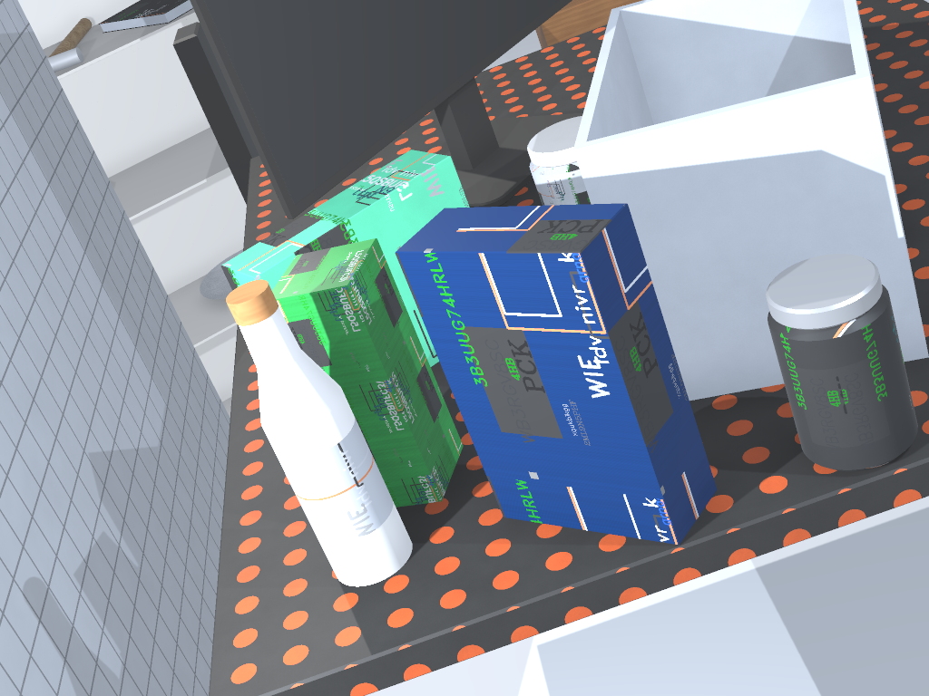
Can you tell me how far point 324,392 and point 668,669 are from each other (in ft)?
3.585

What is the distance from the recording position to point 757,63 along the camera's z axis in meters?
1.178

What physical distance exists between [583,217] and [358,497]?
0.850 ft

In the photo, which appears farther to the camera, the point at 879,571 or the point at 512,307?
the point at 879,571

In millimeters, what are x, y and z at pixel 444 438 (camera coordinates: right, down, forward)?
(-15, 70, 1049)

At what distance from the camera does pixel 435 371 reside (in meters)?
1.204

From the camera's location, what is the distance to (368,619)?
933mm

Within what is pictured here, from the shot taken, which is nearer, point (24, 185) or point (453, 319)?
point (453, 319)

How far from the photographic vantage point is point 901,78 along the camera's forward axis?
1.402 metres

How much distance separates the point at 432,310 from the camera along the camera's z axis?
35.04 inches

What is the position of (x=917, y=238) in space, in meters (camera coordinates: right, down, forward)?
(0.373, -0.090, 1.117)

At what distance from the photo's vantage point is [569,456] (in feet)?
2.946

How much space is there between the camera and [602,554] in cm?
90.7

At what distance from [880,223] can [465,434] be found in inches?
14.36

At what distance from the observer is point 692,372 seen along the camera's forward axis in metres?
1.014

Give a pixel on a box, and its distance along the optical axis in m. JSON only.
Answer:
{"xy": [562, 366], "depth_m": 0.851}

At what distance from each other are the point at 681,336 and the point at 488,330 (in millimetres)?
194

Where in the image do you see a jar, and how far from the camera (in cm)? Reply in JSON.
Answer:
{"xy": [841, 362], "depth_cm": 84.3}

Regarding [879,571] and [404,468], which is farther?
[879,571]
